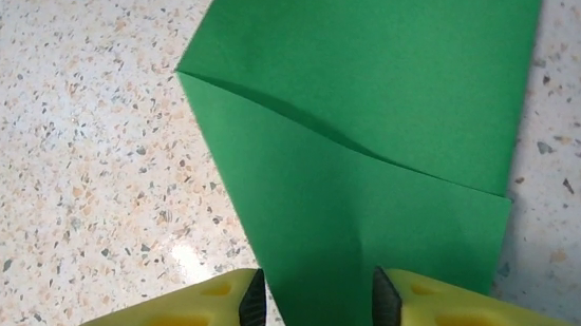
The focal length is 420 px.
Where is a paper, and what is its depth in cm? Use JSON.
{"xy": [352, 78], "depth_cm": 13.2}
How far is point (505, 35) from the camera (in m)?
0.127
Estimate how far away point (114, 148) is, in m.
0.167
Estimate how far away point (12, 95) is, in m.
0.197
